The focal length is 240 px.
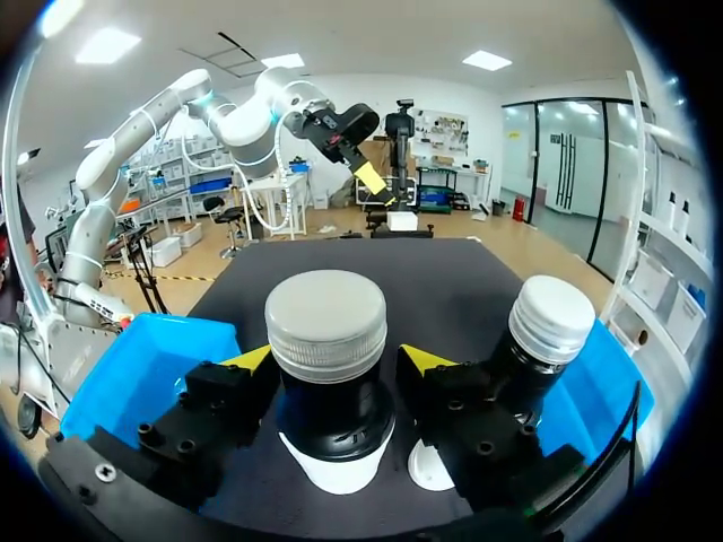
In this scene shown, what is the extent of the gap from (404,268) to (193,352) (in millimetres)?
429

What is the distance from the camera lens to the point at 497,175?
400.8 centimetres

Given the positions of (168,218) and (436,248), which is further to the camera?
(168,218)

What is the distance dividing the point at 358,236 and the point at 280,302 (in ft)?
8.912

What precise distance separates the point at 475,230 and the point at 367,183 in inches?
125.32

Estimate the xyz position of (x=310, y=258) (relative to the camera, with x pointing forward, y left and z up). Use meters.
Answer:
(0.556, 0.089, 0.015)

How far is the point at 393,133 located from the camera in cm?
216.8

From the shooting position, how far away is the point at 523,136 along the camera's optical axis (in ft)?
10.205

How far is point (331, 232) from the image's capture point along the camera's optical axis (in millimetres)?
2963

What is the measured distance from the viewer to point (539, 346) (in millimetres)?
64

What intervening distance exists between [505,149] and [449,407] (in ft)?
17.897

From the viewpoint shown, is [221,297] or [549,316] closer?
[549,316]

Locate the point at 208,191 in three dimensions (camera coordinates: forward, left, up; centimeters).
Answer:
(358.4, 248.1, 129.8)

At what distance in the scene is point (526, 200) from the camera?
3441 mm

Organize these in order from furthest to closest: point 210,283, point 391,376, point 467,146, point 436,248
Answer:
1. point 467,146
2. point 210,283
3. point 436,248
4. point 391,376

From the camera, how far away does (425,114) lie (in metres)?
3.555

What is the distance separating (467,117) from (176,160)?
5.686m

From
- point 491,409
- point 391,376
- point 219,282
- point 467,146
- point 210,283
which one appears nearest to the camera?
point 491,409

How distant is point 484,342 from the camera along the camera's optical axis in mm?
297

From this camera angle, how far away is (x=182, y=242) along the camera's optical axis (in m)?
2.509

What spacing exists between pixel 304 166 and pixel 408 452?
3.322 meters

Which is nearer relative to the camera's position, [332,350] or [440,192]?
[332,350]

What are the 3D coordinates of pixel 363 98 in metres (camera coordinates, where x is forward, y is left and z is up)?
(3.439, -0.259, 2.892)
